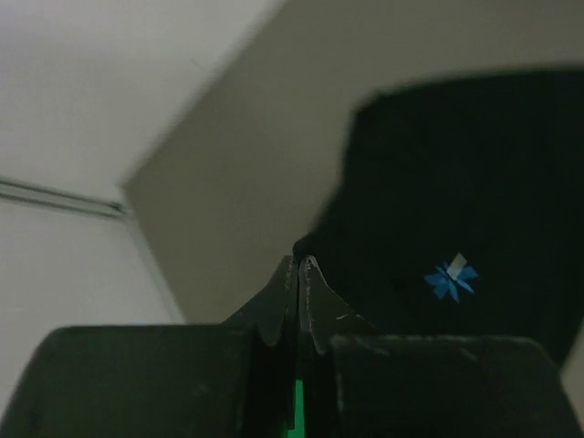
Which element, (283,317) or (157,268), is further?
(157,268)

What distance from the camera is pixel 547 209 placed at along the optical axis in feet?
1.287

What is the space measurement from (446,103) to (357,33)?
0.202 meters

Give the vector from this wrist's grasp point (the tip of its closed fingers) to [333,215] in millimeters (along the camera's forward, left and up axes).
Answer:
(365, -52, 25)

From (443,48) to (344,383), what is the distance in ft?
1.839

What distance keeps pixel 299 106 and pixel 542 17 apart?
13.46 inches

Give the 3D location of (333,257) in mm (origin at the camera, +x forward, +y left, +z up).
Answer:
(475, -49, -51)

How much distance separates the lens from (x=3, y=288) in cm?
45.9

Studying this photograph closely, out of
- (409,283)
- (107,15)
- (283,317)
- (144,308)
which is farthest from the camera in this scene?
(144,308)

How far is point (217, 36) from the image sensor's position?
57.8cm

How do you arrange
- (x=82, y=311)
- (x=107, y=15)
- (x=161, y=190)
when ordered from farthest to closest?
(x=161, y=190) → (x=82, y=311) → (x=107, y=15)

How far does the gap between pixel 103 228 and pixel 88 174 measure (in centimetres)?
10.7

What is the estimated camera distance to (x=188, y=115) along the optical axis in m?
0.674

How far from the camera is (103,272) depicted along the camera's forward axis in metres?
0.608

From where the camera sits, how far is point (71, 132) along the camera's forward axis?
0.567 m

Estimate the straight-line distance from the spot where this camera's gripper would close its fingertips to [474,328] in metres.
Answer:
0.331

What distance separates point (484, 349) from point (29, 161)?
0.700 metres

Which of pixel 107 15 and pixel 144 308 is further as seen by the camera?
pixel 144 308

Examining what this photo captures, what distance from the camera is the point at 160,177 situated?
719 mm

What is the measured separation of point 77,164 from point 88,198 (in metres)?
0.085

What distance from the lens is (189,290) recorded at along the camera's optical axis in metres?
0.624

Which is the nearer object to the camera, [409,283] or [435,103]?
[409,283]

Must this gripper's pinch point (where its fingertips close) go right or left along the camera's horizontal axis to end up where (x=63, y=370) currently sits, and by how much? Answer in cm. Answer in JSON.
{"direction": "left", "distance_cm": 2.2}

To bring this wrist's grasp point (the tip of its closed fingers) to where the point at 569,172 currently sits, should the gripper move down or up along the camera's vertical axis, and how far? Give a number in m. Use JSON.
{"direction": "up", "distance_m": 0.071}

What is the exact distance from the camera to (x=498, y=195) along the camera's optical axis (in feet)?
1.364

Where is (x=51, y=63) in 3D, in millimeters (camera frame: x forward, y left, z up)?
(480, 334, 213)

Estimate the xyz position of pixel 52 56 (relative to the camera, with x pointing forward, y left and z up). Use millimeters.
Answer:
(474, 329, 220)
